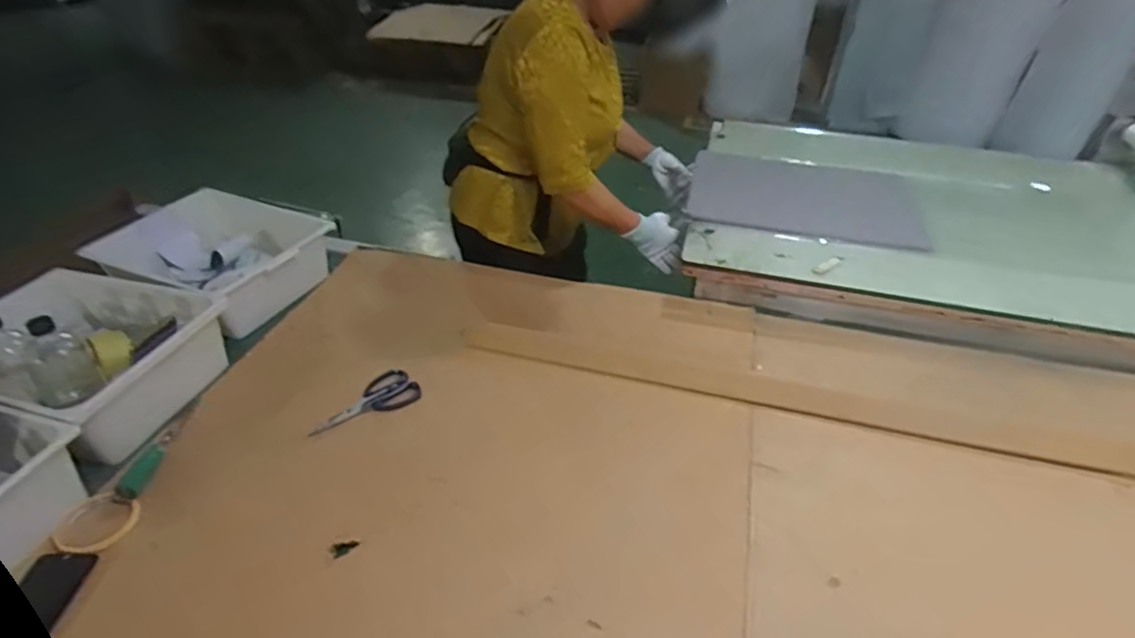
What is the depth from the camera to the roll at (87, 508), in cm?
77.1
